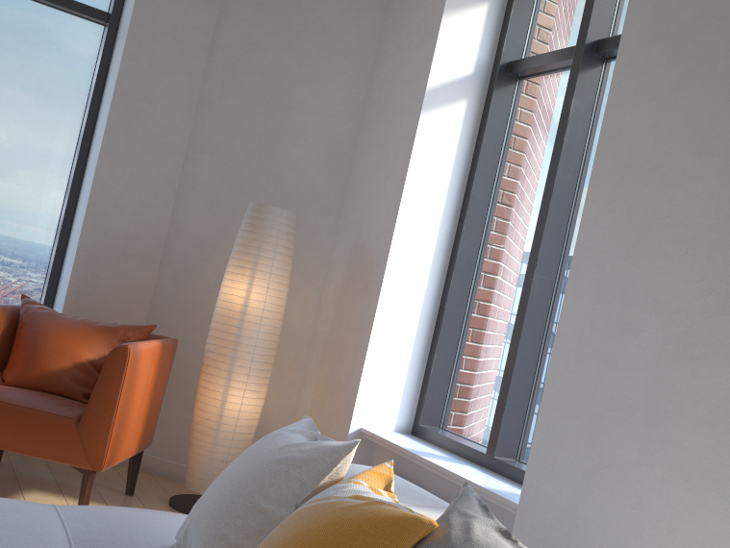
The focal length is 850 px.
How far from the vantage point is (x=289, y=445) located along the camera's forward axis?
2024 mm

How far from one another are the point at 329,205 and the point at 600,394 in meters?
2.35

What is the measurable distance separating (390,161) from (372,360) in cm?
99

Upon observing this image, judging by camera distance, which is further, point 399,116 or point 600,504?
point 399,116

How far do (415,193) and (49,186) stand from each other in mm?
2294

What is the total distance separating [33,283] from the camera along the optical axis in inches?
200

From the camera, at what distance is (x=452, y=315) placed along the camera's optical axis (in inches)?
164

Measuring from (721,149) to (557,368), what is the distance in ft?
2.90

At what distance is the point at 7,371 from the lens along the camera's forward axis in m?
3.93

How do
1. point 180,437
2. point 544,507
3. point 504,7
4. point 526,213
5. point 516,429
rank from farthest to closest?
1. point 180,437
2. point 504,7
3. point 526,213
4. point 516,429
5. point 544,507

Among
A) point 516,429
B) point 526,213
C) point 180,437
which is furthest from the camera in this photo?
point 180,437

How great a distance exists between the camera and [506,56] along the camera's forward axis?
4.21m

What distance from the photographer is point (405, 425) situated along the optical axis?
4.16 meters

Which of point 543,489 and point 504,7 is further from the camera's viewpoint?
point 504,7

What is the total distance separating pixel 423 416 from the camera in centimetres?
413

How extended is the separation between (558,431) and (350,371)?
5.05 ft

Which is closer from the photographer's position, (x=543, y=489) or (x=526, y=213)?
(x=543, y=489)

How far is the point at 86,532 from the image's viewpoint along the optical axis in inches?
88.8

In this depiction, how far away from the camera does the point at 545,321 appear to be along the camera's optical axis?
3647 mm

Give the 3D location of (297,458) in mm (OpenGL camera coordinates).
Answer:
(-153, -421, -1949)

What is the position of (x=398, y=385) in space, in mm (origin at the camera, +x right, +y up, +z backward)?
(164, -539, -4122)

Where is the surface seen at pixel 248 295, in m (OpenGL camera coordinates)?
(-0.56, -0.11, -4.18)

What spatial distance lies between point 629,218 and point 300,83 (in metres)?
2.57
